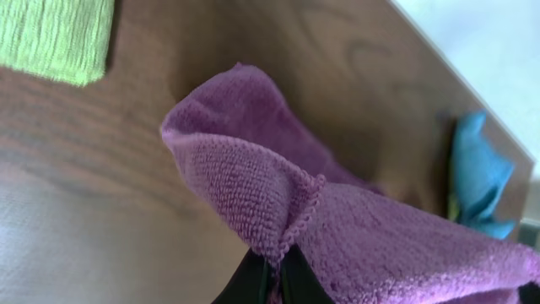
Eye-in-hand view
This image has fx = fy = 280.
Prompt: Looking at this photo, what's the depth of pixel column 431, row 40 (metres)?
Response: 0.454

Prompt: how far away is pixel column 377, row 187 from pixel column 526, row 167
Answer in metres.
Response: 0.662

Prompt: Find the depth of pixel column 369, row 169. Answer in metres.
Response: 0.398

Prompt: Of the two, pixel column 314, row 160 and pixel column 526, row 167, which one is farther back?
Response: pixel column 526, row 167

